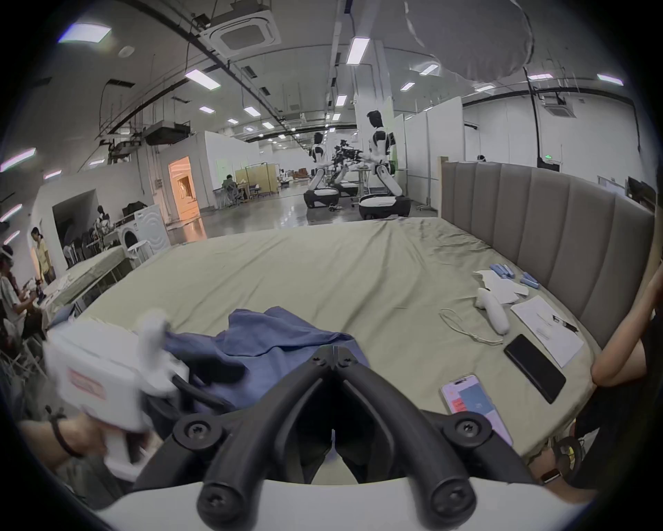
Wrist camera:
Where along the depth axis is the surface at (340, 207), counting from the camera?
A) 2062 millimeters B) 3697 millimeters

B

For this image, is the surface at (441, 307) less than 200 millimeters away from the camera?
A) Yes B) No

B

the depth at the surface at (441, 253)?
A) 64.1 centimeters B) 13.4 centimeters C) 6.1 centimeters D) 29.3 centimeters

A

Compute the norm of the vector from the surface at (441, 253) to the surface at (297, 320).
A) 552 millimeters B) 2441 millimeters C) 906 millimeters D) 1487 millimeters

A

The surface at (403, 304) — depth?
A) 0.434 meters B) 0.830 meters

A

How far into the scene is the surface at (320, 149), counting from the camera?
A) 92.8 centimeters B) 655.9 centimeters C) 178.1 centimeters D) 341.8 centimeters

D

